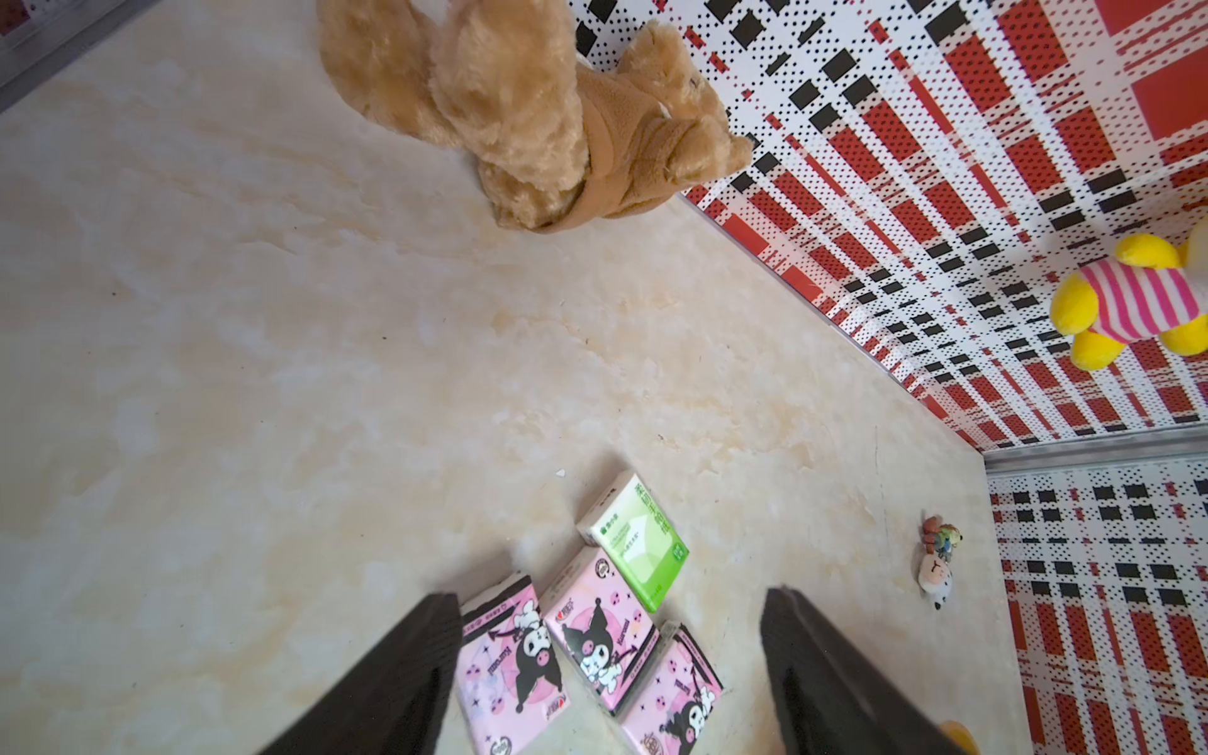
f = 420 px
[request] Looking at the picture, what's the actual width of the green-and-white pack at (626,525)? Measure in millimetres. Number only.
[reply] 50
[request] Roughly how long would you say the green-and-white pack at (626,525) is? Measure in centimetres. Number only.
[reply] 7.7
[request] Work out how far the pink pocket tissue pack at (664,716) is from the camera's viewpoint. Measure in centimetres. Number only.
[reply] 26.9
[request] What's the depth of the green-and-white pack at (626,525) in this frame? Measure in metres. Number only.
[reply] 0.292
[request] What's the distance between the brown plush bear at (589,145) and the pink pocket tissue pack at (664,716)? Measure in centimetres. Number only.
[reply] 34.2
